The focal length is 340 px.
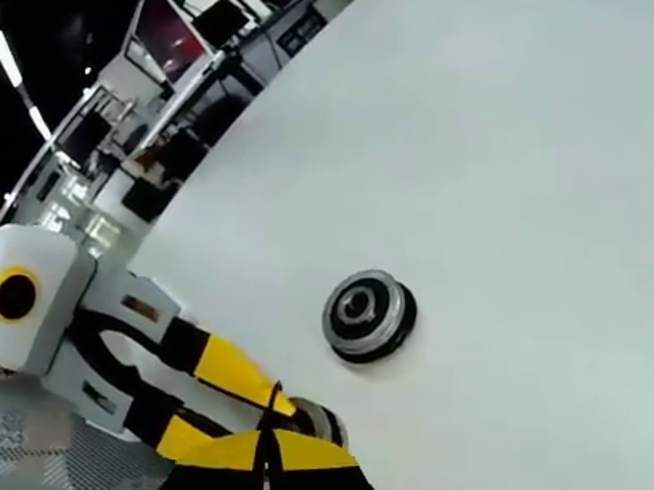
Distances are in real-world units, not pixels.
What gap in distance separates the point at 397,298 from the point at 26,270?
0.543 feet

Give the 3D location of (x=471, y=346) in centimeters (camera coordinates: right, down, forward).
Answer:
(6.1, 4.0, 12.7)

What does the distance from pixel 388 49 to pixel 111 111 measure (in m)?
5.226

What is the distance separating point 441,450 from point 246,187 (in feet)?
1.059

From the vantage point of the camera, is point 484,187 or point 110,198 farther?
point 110,198

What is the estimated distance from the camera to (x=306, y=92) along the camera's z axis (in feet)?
1.479

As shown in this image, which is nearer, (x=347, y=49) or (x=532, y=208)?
(x=532, y=208)

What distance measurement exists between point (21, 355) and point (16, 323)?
0.73 inches

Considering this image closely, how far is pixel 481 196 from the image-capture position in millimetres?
169

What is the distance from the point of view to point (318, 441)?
3.50 inches

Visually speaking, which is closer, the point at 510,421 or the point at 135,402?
the point at 510,421

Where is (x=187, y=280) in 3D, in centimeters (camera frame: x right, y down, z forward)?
(-13.9, 3.5, 31.8)

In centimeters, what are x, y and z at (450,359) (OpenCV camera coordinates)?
(5.3, 4.6, 12.9)

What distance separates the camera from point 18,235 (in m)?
0.103

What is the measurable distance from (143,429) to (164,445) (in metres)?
0.013

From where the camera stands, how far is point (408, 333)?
5.75 inches

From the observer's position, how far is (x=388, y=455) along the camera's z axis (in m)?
0.117

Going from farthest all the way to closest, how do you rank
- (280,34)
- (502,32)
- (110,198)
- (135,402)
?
(110,198)
(280,34)
(502,32)
(135,402)

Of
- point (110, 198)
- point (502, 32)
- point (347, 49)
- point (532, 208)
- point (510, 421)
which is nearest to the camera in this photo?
point (510, 421)

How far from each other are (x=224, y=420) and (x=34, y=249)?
0.143 meters

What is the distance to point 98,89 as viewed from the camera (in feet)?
13.139

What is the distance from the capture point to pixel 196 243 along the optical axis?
35.8 cm

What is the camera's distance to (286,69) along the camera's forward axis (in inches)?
24.61
